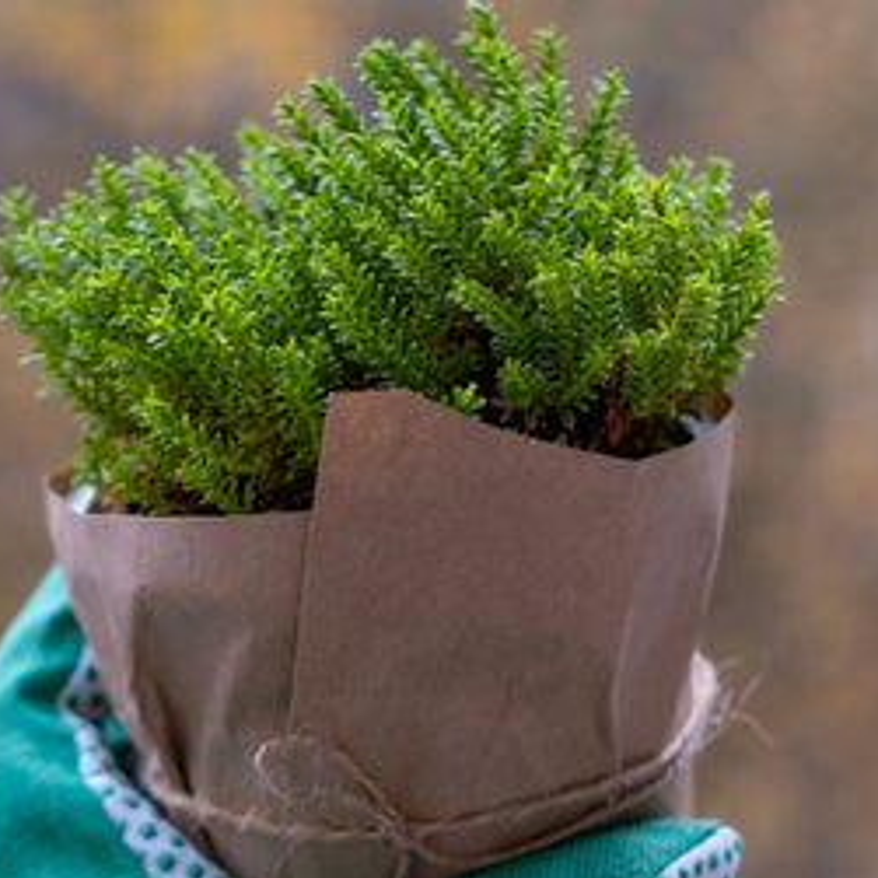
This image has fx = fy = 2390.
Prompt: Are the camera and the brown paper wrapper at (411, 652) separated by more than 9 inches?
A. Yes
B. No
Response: A

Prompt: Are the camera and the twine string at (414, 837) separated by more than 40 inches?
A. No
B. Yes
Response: A

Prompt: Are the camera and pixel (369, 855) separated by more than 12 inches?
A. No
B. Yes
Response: B

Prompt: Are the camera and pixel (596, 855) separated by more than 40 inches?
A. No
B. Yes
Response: A

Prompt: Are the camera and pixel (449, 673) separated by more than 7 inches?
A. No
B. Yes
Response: B

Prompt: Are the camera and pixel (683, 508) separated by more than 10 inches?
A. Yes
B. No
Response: A

